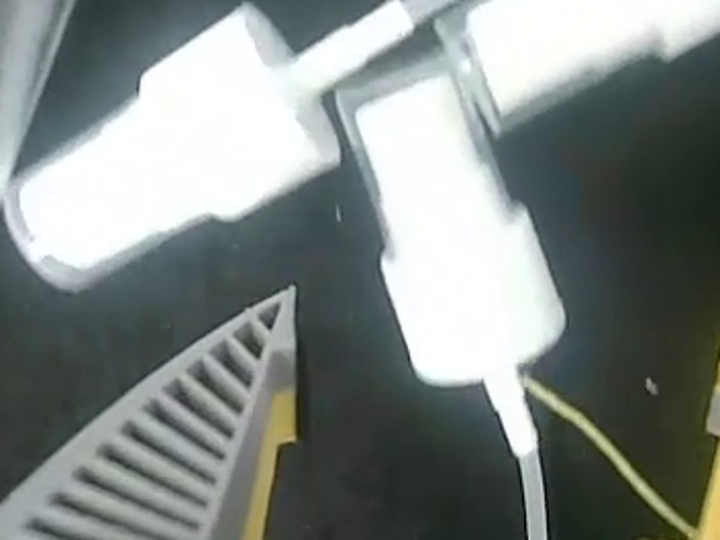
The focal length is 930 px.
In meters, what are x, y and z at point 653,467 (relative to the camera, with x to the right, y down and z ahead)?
(0.050, 0.034, 0.159)

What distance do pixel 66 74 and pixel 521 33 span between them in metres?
0.072

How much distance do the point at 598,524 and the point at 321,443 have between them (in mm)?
50

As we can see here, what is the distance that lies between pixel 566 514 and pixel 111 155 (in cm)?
9.7

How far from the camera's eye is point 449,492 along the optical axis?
164mm

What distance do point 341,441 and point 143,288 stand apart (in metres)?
0.042

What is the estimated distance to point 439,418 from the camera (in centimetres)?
16.0

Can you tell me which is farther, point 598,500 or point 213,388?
point 598,500

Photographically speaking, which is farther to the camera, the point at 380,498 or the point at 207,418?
the point at 380,498

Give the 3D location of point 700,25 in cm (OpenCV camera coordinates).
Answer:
(5.0, -3.6, 13.2)

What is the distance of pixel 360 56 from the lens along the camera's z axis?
0.445ft

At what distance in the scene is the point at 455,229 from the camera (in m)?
0.139

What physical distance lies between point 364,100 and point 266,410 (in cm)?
4.9

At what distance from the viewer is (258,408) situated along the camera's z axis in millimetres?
113

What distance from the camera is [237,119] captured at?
0.432 ft

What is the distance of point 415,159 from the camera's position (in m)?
0.137

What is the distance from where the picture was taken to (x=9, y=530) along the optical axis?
90 mm

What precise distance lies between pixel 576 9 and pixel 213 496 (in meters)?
0.084

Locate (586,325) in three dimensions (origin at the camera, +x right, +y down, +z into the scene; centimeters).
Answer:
(3.8, 0.9, 15.3)

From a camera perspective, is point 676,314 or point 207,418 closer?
point 207,418

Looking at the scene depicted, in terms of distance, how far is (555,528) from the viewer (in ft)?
0.538
